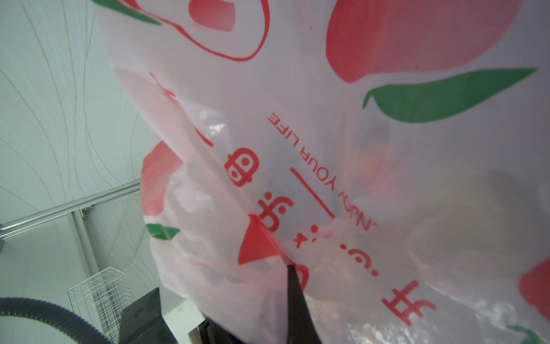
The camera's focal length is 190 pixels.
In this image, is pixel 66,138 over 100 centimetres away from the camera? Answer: No
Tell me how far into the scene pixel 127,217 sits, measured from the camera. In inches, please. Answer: 26.5 inches, roughly.
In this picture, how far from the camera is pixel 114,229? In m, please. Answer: Pixel 114,229 sits about 0.645 metres away.
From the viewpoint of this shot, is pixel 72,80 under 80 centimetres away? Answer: Yes
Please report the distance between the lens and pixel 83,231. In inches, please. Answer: It's roughly 23.5 inches from the lens.
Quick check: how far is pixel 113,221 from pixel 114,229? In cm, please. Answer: About 2.5 centimetres apart.
